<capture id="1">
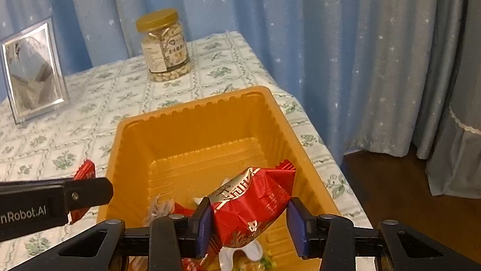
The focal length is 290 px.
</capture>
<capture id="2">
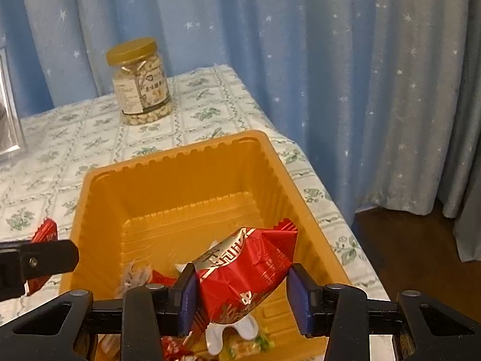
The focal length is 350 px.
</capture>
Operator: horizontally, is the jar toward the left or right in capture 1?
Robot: left
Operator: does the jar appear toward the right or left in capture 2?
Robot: left
